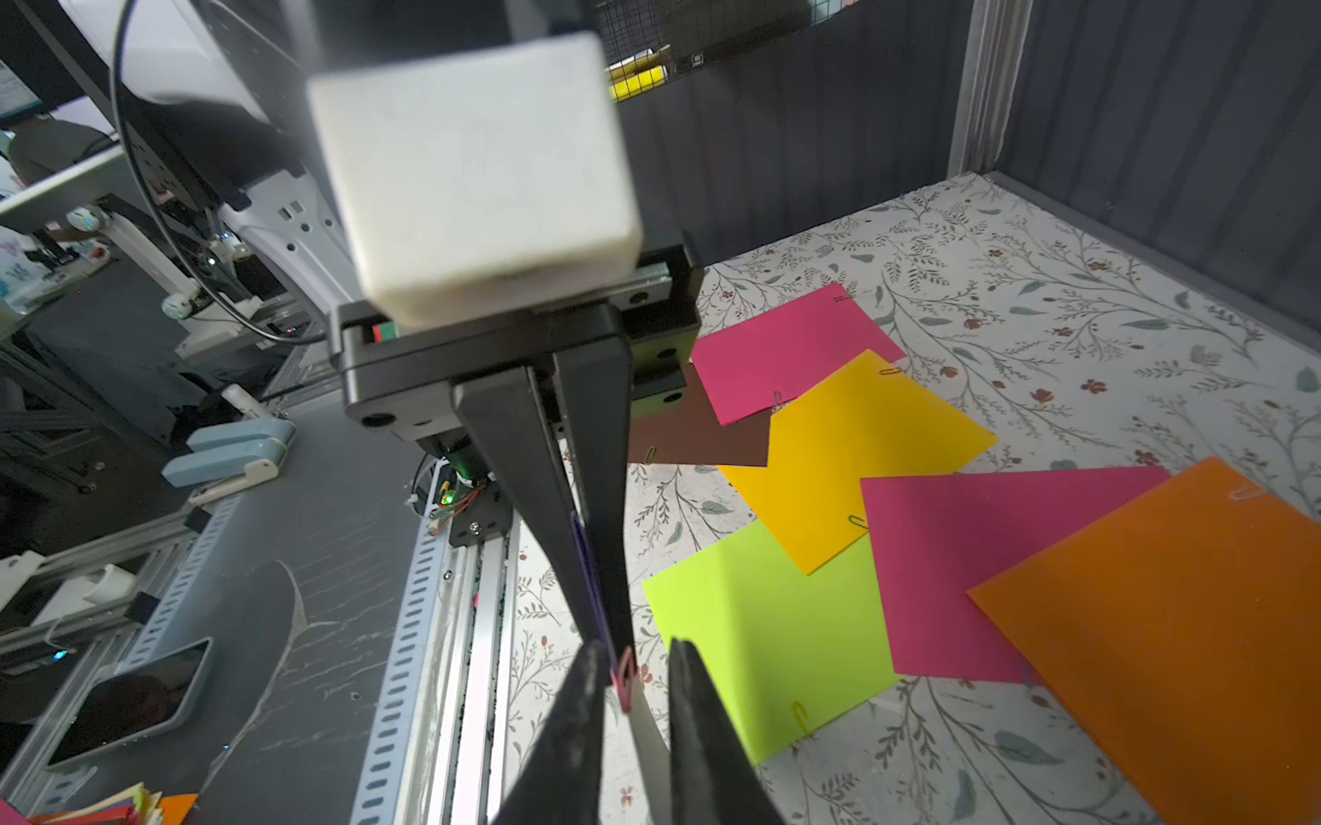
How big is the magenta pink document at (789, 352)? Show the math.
Real span ≈ 20.8 cm
Edge pixels: (704, 388), (871, 319)
Apparent span = sqrt((871 - 704)^2 + (388 - 319)^2) = 181 px
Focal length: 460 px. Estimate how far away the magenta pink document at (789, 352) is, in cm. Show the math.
Depth = focal length * real span / apparent span = 460 * 20.8 / 181 = 52.9 cm
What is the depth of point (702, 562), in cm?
40.9
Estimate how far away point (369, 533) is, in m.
0.558
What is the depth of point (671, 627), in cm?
38.0
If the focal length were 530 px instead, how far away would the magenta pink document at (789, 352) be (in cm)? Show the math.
Depth = focal length * real span / apparent span = 530 * 20.8 / 181 = 60.9 cm
